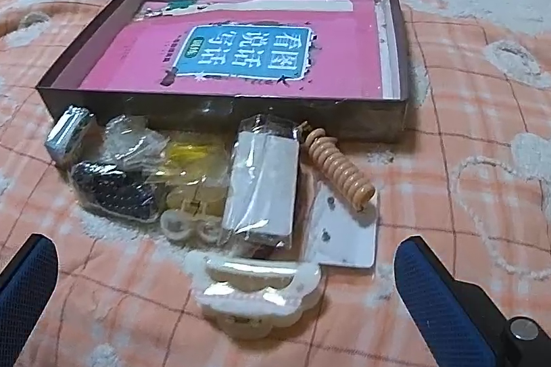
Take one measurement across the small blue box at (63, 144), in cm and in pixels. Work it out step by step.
Physical size ≈ 5.2 cm
Edge pixels: (54, 166), (81, 107)
Size in the image = √((81 - 54)² + (166 - 107)²) = 65 px
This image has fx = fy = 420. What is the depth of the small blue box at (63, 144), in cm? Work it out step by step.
Distance from the camera = focal length · physical size / size in the image = 420 · 5.2 / 65 = 33.6 cm
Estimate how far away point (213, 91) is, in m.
0.349
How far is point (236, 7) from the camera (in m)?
0.457
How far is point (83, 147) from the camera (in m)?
0.324
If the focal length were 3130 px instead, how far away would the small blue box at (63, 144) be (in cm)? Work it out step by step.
Distance from the camera = focal length · physical size / size in the image = 3130 · 5.2 / 65 = 250.4 cm
